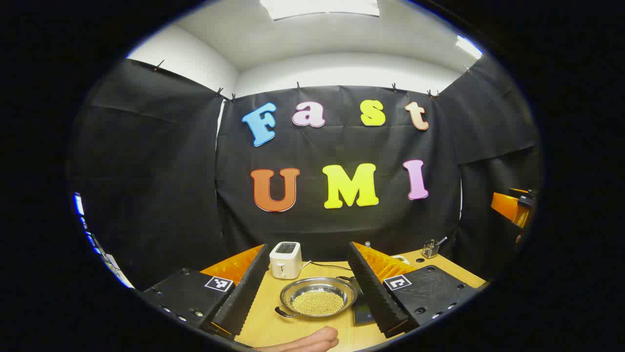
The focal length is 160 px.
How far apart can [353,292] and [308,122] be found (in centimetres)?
104.0

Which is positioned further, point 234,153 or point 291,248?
point 234,153

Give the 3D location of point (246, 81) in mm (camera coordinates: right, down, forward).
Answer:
(-691, -1191, 1270)

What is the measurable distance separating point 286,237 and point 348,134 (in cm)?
82.5

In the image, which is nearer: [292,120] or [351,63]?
[292,120]

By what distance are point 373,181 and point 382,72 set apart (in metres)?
1.275

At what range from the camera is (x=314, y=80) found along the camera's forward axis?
116.1 cm

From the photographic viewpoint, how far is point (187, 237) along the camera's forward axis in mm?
611

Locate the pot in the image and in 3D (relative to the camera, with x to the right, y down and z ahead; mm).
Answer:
(318,297), at (30, 518, 439)

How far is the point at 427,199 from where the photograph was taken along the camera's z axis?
825 mm

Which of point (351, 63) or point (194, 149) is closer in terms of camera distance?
point (194, 149)

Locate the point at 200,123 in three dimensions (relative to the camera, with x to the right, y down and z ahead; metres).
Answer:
(-0.761, -0.437, 0.818)

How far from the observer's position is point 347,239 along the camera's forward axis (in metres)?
0.870

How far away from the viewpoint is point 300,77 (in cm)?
120.1

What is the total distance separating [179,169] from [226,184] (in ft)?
1.128

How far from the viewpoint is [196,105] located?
0.763 meters

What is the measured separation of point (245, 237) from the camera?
0.884 metres

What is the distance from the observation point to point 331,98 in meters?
0.961

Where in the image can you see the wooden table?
(266, 330)
